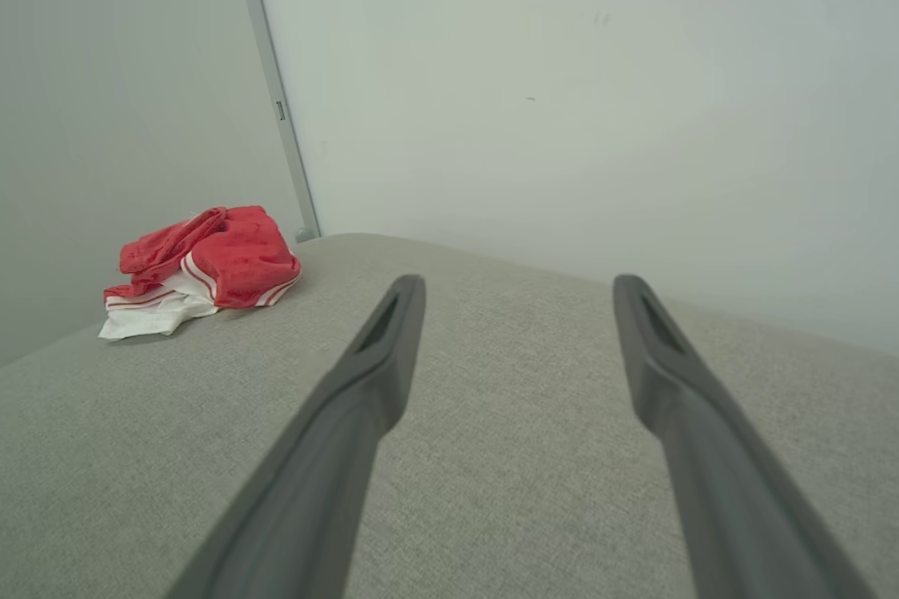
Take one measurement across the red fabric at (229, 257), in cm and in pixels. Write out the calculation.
Physical size: about 16.1 cm
Opposite edges: (120, 257), (294, 257)
Apparent size = 294 - 120 = 174 px
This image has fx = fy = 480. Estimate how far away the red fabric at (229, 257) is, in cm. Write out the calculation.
Distance from the camera = focal length * physical size / apparent size = 480 * 16.1 / 174 = 44.4 cm
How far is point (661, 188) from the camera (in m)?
0.597
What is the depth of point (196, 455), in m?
0.296
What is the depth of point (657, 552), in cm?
21.4
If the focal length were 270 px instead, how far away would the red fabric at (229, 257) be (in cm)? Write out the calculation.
Distance from the camera = focal length * physical size / apparent size = 270 * 16.1 / 174 = 25.0 cm
